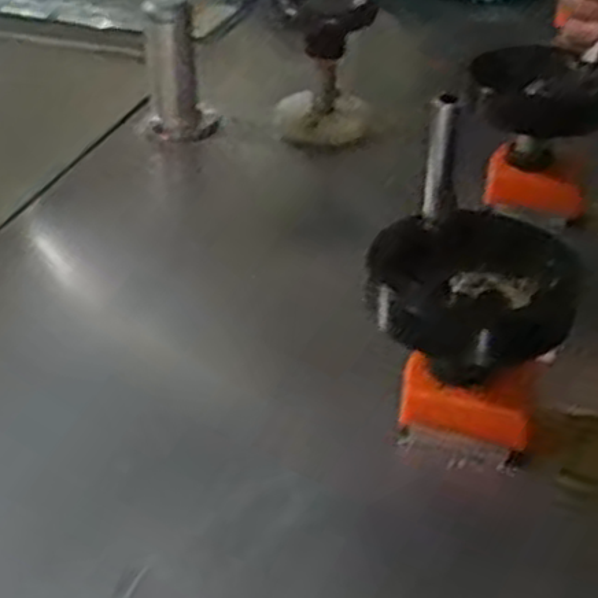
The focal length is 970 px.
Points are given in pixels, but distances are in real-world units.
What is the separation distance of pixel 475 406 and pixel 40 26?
2.485 ft

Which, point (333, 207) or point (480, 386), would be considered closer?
point (480, 386)

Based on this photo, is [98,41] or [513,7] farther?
[513,7]

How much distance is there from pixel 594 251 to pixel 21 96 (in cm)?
85.5

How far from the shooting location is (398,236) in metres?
0.494

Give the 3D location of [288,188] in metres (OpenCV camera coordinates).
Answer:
(-0.009, -0.096, 0.834)

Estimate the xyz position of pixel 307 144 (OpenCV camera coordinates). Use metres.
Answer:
(0.007, -0.128, 0.798)

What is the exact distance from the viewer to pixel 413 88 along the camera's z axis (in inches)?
45.54

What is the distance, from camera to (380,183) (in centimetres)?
81.7

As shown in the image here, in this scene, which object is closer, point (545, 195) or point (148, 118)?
point (545, 195)

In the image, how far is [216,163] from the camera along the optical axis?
805 mm

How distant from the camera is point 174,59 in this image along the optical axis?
78.8 cm

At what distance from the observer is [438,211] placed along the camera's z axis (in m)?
0.491

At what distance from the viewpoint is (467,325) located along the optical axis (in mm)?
434

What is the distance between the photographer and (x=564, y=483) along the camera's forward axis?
487 mm

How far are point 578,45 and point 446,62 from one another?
1.517 ft

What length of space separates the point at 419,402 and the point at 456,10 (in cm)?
78.0

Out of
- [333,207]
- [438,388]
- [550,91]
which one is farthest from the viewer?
[333,207]

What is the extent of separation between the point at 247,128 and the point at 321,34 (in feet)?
0.325

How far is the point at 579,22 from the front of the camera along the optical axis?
2.157ft

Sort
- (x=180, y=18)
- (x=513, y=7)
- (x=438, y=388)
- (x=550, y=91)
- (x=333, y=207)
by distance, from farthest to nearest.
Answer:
(x=513, y=7)
(x=333, y=207)
(x=180, y=18)
(x=550, y=91)
(x=438, y=388)

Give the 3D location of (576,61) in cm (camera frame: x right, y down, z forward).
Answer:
(19.6, -16.8, 69.4)

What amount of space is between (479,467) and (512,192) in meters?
0.256
